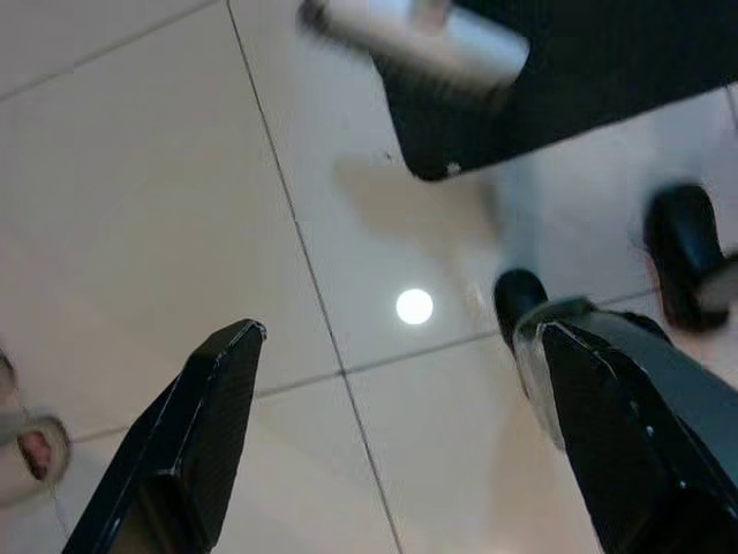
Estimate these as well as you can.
Q: whats closer to the camera the point at <608, 345> or the point at <246, 53>
A: the point at <246, 53>
B: the point at <608, 345>
A: B
Q: Check whether the distance from the camera to the point at <243, 90> is below 40 centimetres.
A: Yes
B: No
A: B
Q: distance camera the point at <399, 181>
A: 260.9 centimetres
B: 59.9 centimetres
C: 125.0 centimetres
D: 544.2 centimetres
A: B
Q: What's the camera depth reading for the point at <404, 398>?
A: 61.9 centimetres
B: 33.8 centimetres
A: A
Q: How far is the point at <438, 375> from where the picture was taken?
A: 91.4 centimetres
B: 137.2 centimetres
C: 40.6 centimetres
D: 60.9 centimetres
A: D
Q: What depth does the camera see the point at <338, 374> at?
A: 63.5 centimetres
B: 118.0 centimetres
C: 219.6 centimetres
D: 408.6 centimetres
A: A
